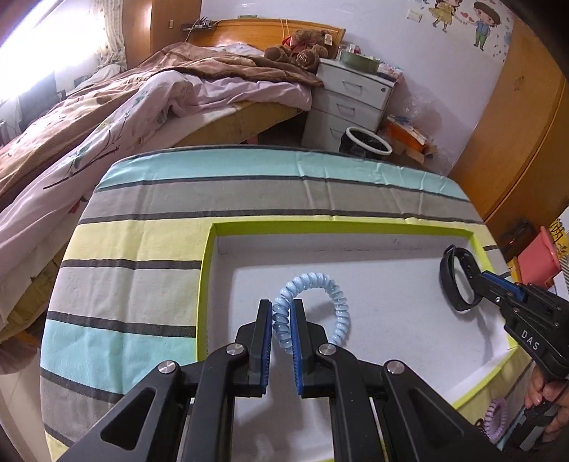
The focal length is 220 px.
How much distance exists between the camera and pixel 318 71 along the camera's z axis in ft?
3.073

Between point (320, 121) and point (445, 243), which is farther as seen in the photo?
point (320, 121)

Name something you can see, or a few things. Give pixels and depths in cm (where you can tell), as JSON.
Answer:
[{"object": "lime-rimmed tray", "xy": [208, 270], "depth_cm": 12.6}, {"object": "striped worktop", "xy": [141, 231], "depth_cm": 16.6}, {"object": "pale blue spiral hair tie", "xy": [323, 285]}, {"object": "lilac spiral tie", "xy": [496, 424]}]

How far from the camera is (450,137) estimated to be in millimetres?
1117

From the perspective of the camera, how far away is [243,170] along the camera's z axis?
23.3 centimetres

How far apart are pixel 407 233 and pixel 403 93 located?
1.450 metres

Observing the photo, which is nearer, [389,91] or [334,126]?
[389,91]

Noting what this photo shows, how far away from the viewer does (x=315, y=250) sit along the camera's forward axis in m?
0.175

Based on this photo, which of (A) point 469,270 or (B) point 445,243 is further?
(B) point 445,243

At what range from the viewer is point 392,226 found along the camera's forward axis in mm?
174

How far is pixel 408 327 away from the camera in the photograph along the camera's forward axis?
144 millimetres

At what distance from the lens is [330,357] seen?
68 millimetres

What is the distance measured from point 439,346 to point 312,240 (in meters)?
0.146

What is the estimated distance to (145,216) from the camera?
17.6cm

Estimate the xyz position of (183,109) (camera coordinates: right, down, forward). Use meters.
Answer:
(-0.305, -0.379, 0.553)

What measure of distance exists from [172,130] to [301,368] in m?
0.666

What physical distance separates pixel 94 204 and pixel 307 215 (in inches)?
9.16

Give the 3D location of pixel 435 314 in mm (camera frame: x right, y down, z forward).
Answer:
(136, 72, 155)
